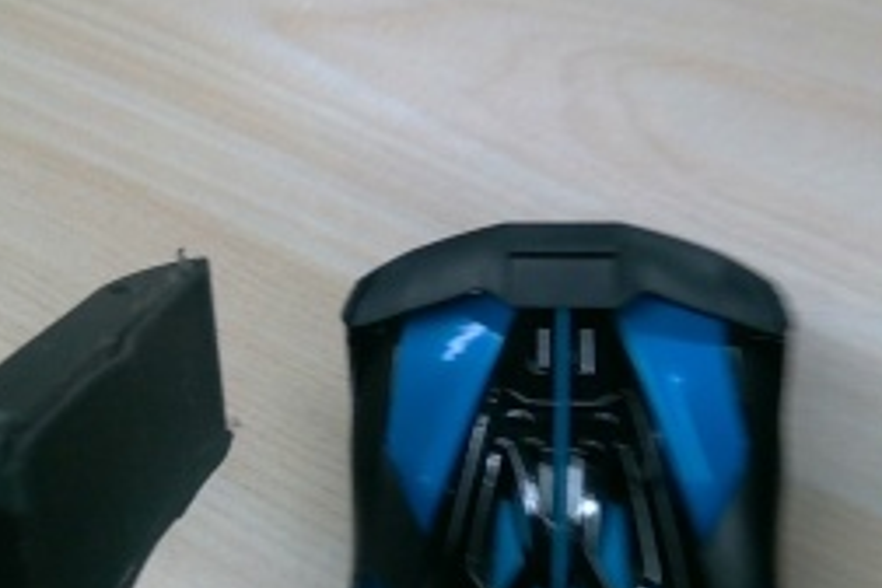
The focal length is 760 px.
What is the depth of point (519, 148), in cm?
16.8
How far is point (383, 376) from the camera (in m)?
0.12
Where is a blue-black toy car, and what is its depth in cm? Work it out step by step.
Location: (565, 348)
Edge pixels: (355, 441), (775, 441)
Span in pixels = 775 - 355 = 420 px
True span ≈ 6.3 cm
Depth = focal length · true span / span in pixels = 760 · 6.3 / 420 = 11.4 cm
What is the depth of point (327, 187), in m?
0.17
